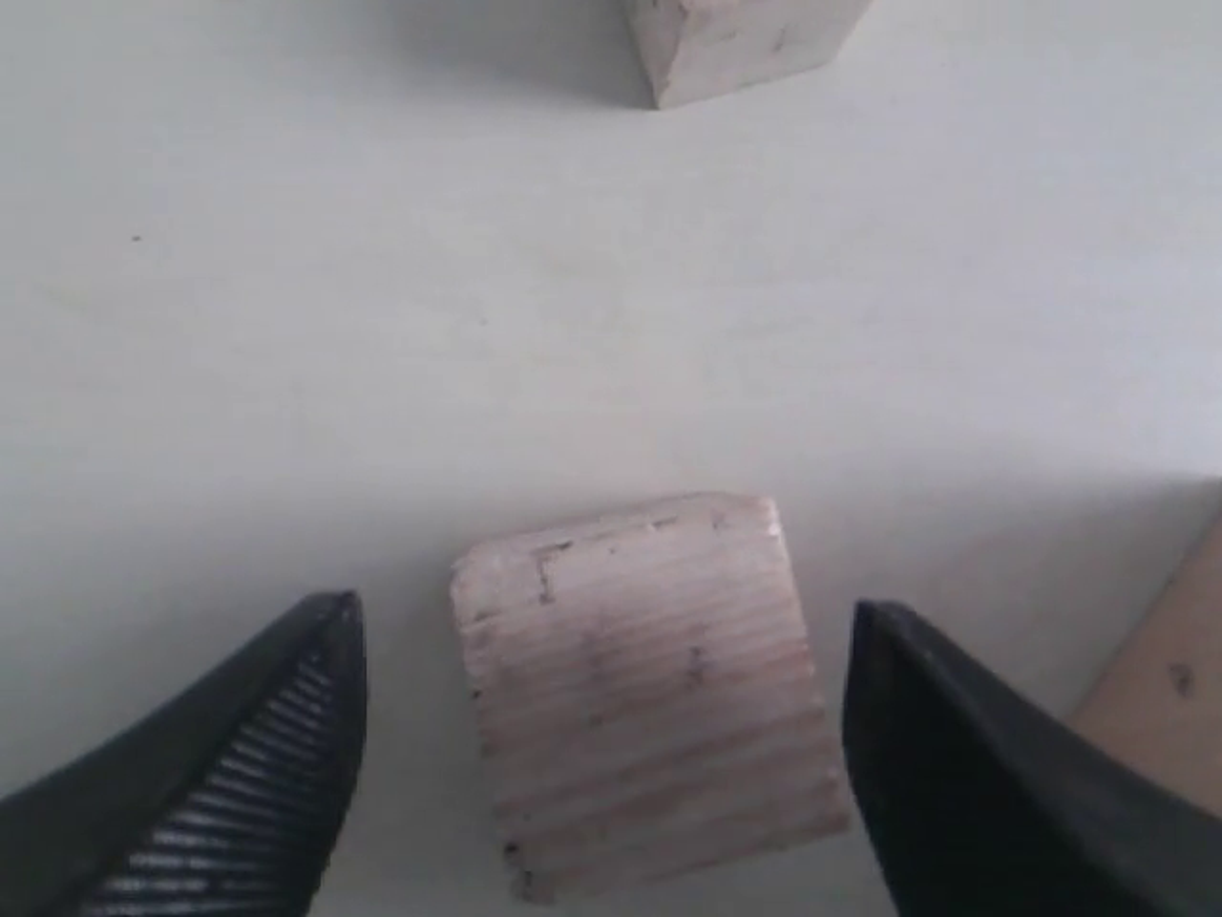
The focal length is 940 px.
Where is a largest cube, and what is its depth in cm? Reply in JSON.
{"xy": [743, 39], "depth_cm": 17.1}
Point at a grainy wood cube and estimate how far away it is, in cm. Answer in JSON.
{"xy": [652, 688], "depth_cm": 13.7}
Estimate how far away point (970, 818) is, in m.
0.086
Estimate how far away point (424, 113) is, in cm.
19.0
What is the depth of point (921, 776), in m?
0.097
